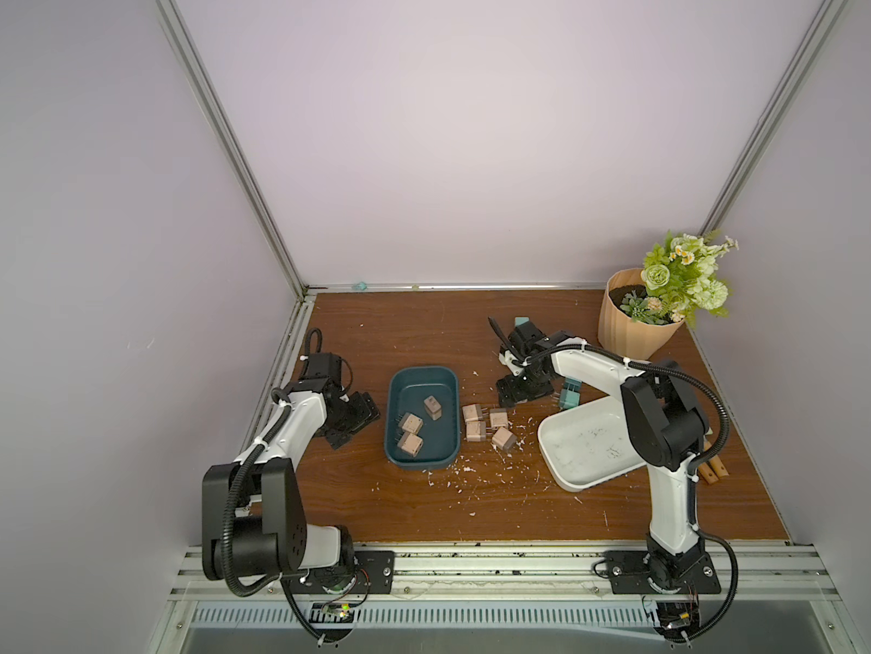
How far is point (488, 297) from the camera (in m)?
1.233
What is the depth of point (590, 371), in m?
0.642
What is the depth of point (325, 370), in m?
0.722
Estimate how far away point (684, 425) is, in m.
0.545
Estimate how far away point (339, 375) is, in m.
0.765
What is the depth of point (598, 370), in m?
0.623
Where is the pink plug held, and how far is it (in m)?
(410, 422), 0.916 m
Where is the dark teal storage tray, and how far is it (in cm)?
(409, 387), 99.5 cm
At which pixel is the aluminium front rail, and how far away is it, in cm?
(770, 573), 75.7 cm
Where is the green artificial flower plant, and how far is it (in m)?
(678, 276), 0.871 m
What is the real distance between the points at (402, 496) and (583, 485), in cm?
37.8
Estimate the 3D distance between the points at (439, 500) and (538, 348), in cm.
39.4
